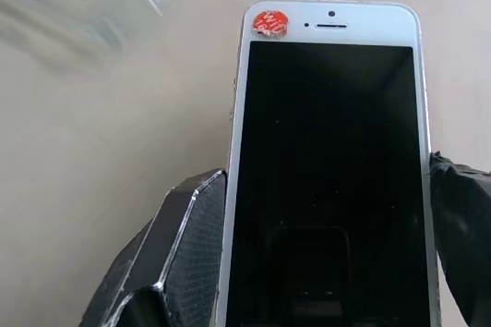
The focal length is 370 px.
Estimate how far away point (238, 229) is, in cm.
9.4
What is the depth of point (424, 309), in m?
0.086
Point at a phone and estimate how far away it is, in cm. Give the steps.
Location: (327, 176)
Opposite edges: (227, 184), (429, 184)
Size in the image = 429 − 227 = 202 px
Physical size ≈ 5.4 cm
Depth = focal length × physical size / size in the image = 370 × 5.4 / 202 = 9.9 cm
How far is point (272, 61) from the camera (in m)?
0.112
